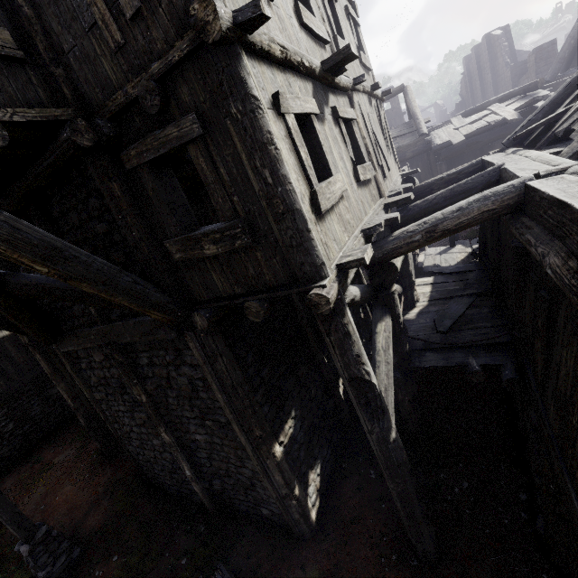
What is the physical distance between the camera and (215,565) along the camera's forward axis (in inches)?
239

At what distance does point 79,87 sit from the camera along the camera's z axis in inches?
142

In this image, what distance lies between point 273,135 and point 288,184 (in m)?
0.52

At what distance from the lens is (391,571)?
196 inches

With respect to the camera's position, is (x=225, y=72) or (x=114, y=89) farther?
(x=114, y=89)

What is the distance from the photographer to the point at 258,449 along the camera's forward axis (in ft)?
16.9

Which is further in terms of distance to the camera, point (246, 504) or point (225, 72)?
point (246, 504)

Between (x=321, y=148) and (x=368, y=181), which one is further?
(x=368, y=181)

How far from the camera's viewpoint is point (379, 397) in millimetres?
3967

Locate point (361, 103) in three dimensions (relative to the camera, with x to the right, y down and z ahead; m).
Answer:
(1.83, -4.66, 7.26)

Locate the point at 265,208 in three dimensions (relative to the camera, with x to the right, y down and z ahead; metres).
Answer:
(-0.28, -0.93, 3.33)

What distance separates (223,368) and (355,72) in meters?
8.04

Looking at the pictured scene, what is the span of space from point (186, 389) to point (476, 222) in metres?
5.50

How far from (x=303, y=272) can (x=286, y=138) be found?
1591mm

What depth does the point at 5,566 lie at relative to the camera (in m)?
7.54

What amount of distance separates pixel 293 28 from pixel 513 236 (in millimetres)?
4615

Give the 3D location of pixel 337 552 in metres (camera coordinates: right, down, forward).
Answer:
(0.92, 5.02, 5.52)

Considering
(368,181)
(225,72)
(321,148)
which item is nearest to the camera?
(225,72)

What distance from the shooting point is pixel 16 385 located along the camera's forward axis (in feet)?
38.8

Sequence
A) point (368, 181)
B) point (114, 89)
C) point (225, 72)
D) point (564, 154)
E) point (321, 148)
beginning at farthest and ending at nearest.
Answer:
point (368, 181)
point (564, 154)
point (321, 148)
point (114, 89)
point (225, 72)

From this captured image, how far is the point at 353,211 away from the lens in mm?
4988

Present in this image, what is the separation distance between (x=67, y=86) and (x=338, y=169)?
3.84 meters

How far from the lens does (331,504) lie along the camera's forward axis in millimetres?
6301
